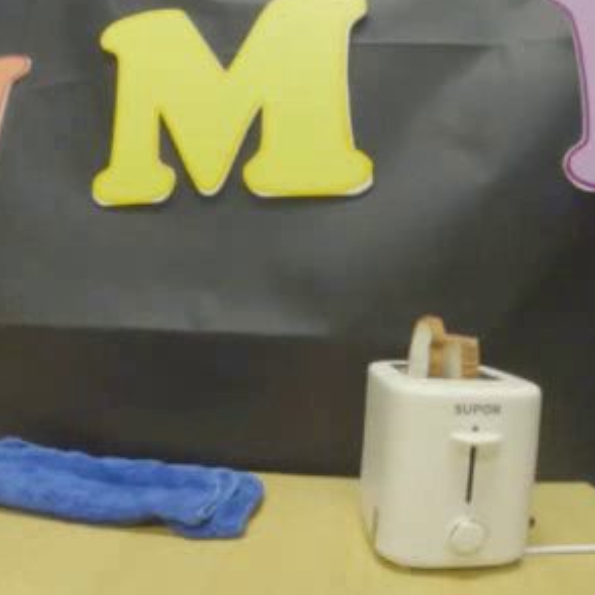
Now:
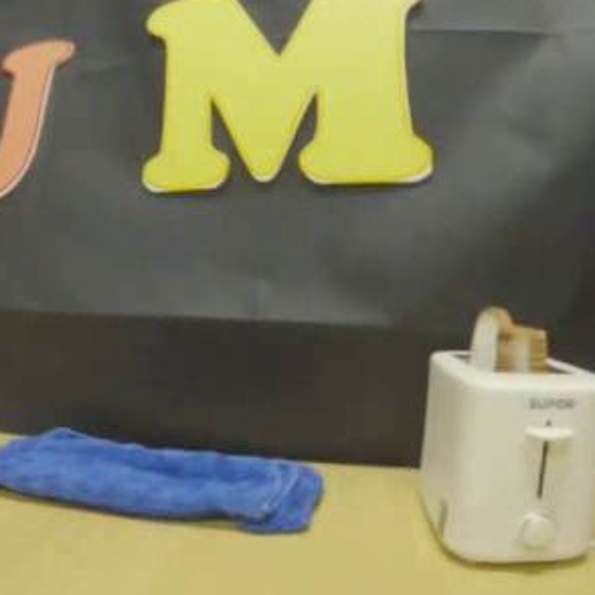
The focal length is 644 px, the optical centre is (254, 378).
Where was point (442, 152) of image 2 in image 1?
[382, 165]
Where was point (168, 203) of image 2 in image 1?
[116, 216]
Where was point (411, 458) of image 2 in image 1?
[352, 467]
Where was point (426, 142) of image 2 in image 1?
[366, 155]
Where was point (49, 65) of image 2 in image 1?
[6, 80]
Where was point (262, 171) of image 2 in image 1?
[207, 184]
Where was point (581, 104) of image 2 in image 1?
[522, 114]
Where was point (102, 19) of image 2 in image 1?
[58, 34]
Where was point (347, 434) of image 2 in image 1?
[289, 443]
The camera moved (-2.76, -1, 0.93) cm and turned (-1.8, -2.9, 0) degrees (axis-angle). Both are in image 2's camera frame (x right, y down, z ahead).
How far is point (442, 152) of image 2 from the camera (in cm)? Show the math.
In image 1: (382, 165)
Lens distortion: too large to triangulate
Depth ≈ 63.3 cm
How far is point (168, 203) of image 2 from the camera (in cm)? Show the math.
In image 1: (116, 216)
Lens distortion: too large to triangulate
Depth ≈ 76.5 cm
